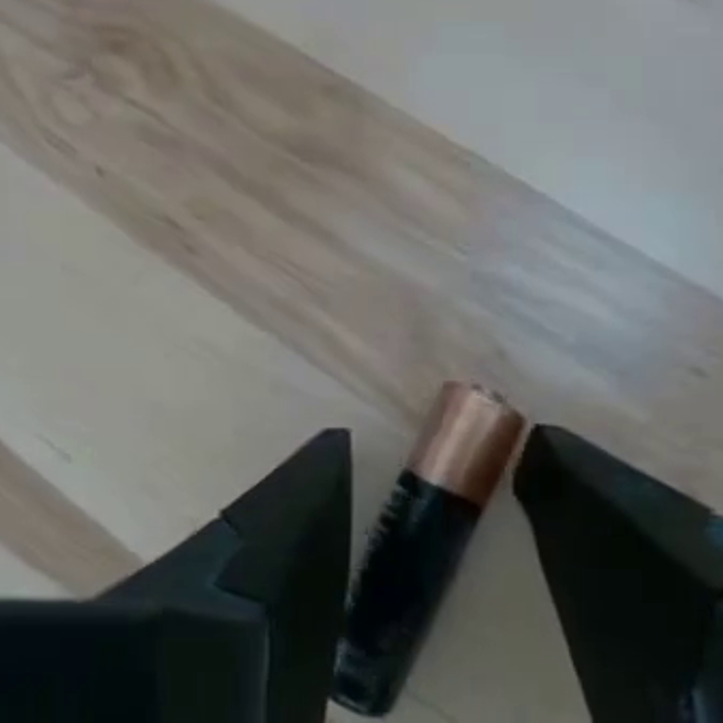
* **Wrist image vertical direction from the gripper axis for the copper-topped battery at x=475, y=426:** Up
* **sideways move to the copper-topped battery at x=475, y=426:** 3 millimetres to the right
